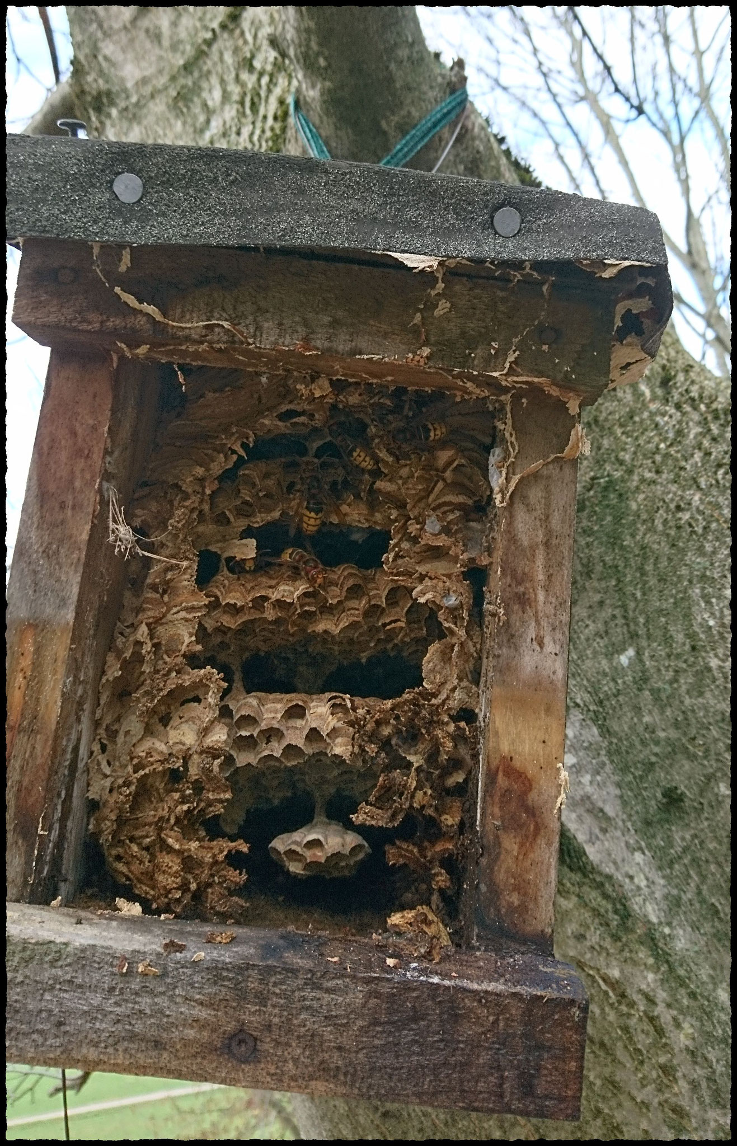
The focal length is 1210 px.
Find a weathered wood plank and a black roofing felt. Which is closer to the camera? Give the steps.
Weathered wood plank: pixel (325, 313), depth ≈ 45.5 cm
Black roofing felt: pixel (304, 204), depth ≈ 40.9 cm
Comparison: 40.9 < 45.5
Closer: black roofing felt
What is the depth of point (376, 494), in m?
0.537
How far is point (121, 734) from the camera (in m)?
0.491
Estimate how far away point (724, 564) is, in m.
0.623
